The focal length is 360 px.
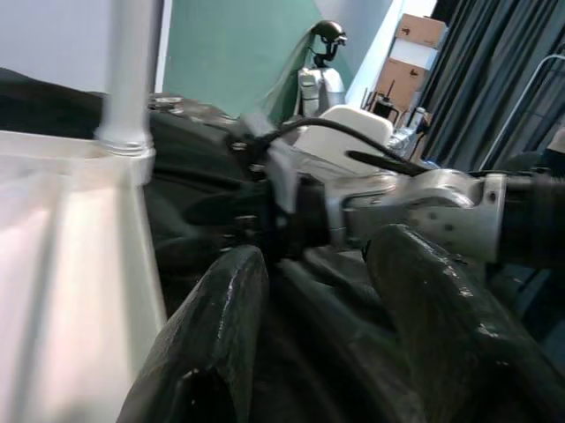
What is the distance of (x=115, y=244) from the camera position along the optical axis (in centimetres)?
23.7

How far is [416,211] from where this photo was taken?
0.822ft

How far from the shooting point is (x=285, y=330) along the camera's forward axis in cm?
23.6

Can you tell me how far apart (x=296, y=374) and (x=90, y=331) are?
0.370ft

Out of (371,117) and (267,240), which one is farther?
(371,117)

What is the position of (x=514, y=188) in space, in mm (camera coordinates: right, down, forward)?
(143, -13, 228)

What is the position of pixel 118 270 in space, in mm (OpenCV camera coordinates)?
(-103, 37, 218)

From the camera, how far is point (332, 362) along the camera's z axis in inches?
8.73

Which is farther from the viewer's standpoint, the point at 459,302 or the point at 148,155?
the point at 148,155

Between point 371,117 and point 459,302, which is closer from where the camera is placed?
point 459,302

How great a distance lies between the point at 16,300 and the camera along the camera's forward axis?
7.07 inches

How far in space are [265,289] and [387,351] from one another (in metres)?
0.180

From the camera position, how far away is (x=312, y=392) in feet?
0.657

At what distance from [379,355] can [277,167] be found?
0.145 meters

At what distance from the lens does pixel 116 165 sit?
305mm

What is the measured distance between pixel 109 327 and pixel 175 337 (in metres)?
0.146

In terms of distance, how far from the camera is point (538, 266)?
225 mm

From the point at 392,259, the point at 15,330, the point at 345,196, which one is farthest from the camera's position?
the point at 345,196

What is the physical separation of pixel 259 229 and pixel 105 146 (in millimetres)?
168

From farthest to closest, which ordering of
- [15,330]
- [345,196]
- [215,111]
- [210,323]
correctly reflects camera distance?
1. [215,111]
2. [345,196]
3. [15,330]
4. [210,323]

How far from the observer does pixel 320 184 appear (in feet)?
0.900

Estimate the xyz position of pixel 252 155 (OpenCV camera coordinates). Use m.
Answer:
(-0.027, -0.040, 0.270)
